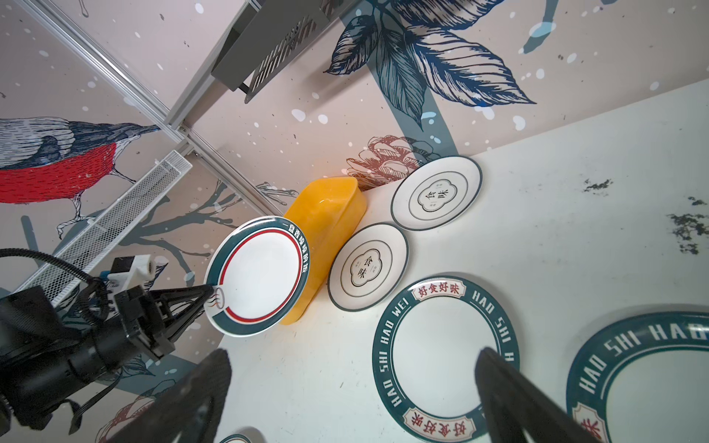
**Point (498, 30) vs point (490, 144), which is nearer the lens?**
point (498, 30)

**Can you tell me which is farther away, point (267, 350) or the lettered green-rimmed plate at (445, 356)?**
point (267, 350)

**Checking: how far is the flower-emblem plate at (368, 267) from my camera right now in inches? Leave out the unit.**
18.9

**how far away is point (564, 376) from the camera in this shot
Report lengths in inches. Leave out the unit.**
9.4

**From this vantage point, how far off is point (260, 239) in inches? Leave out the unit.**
16.7

